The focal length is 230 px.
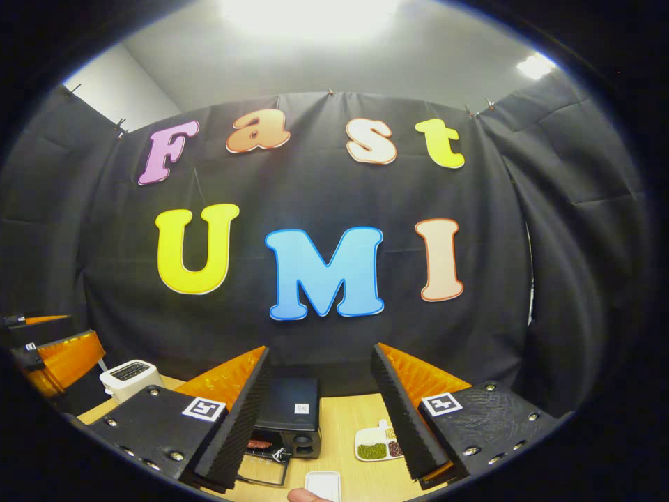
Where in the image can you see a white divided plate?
[375,445]

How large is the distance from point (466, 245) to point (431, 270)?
16.8 cm

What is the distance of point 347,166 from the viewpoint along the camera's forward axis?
0.63 meters

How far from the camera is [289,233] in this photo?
1.964ft

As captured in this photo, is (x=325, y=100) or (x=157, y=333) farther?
(x=325, y=100)

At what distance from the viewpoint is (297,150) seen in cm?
62.0

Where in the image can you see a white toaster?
(129, 378)

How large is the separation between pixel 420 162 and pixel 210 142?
718 mm

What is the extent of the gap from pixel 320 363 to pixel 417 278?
0.41 m

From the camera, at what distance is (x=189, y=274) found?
54.8 cm

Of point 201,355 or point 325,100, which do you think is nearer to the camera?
point 201,355

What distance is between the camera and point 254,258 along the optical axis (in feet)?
1.91

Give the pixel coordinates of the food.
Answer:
(260,443)

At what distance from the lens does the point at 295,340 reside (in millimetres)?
583

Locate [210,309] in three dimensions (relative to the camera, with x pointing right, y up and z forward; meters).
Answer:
(-0.361, -0.196, 0.556)

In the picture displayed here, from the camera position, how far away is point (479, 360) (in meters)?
0.60

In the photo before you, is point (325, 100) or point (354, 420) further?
point (325, 100)

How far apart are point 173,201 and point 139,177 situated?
0.23 metres

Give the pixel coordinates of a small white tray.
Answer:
(323, 482)

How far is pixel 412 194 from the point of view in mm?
645

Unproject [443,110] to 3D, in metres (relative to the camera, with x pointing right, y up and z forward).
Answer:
(0.492, 0.688, 0.692)

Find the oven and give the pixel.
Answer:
[295,413]
